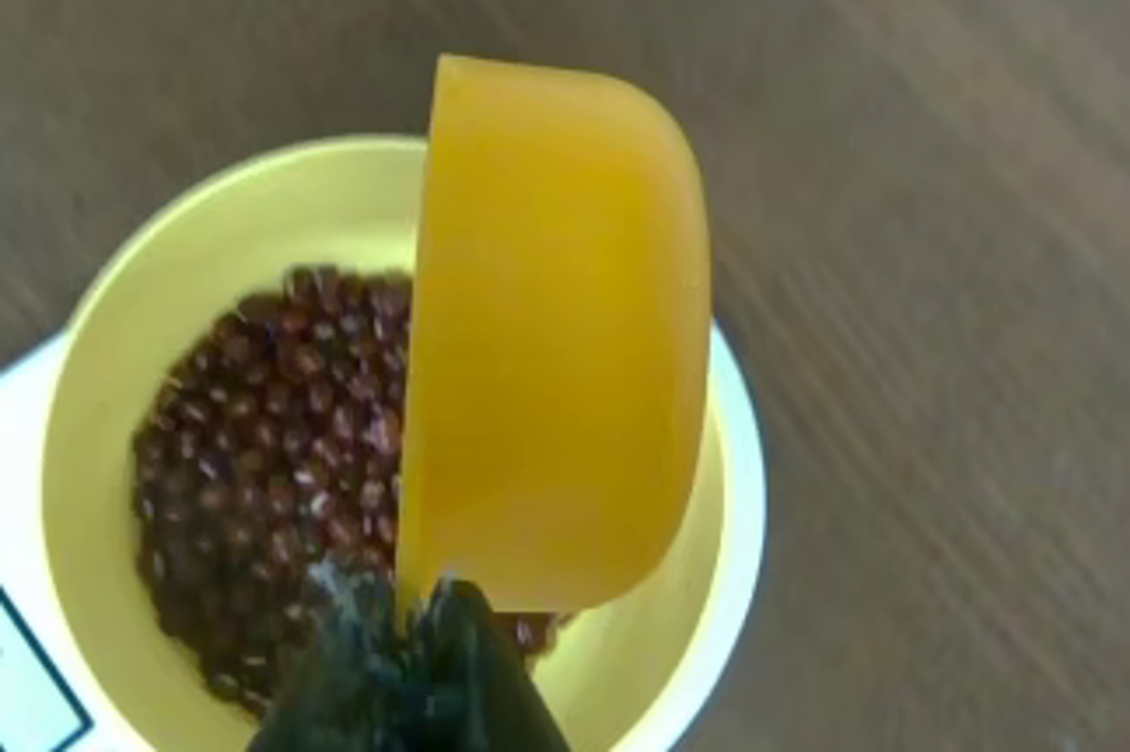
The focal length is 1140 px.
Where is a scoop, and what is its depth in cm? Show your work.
Pixel: (561, 306)
Opposite edges: (542, 609), (578, 75)
Span in pixels = √((578 - 542)² + (609 - 75)²) = 535 px
Actual span ≈ 5.7 cm
Depth = focal length · actual span / span in pixels = 1140 · 5.7 / 535 = 12.1 cm
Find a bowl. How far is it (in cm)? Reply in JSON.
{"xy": [313, 204], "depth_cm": 22.4}
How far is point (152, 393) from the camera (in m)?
0.226
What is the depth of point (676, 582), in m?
0.202
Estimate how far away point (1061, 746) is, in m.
0.273
